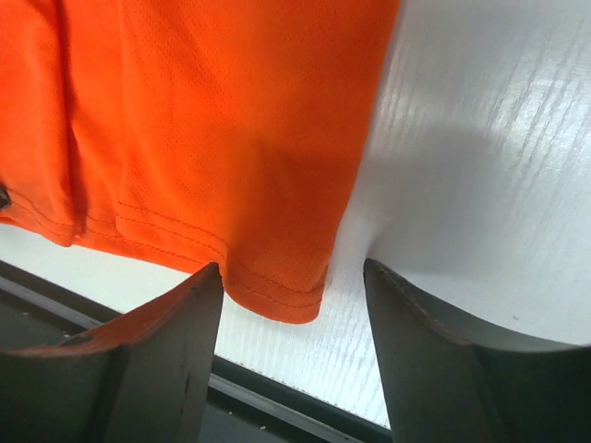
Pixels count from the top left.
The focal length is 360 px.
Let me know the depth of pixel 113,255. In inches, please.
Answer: Around 8.0 inches.
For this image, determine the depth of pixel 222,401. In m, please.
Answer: Around 0.214 meters.
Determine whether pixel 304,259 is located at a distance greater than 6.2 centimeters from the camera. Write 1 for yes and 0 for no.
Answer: 1
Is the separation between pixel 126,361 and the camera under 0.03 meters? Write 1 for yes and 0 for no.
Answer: 0
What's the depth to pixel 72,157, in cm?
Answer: Around 17.5 centimeters.
